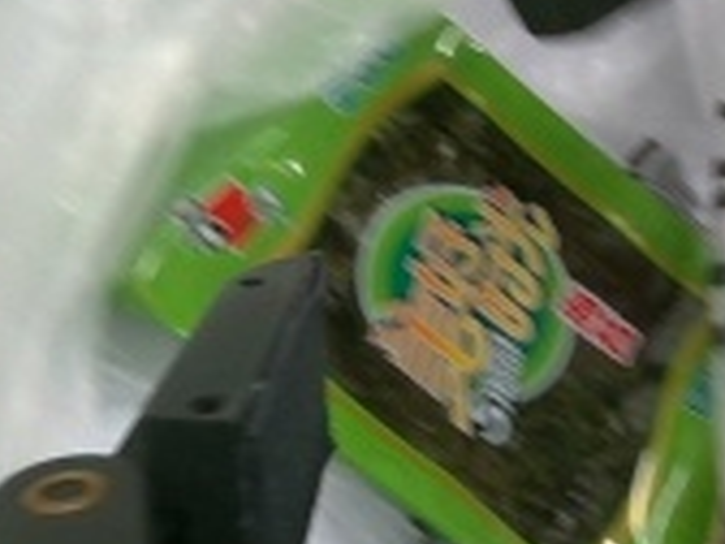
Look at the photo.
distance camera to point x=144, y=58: 0.222 metres
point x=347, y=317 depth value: 0.194 metres
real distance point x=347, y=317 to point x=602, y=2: 0.079 metres
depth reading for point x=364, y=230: 0.203 metres
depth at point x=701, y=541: 0.199 metres
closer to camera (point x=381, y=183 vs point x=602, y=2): point x=602, y=2
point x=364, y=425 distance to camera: 0.183 metres
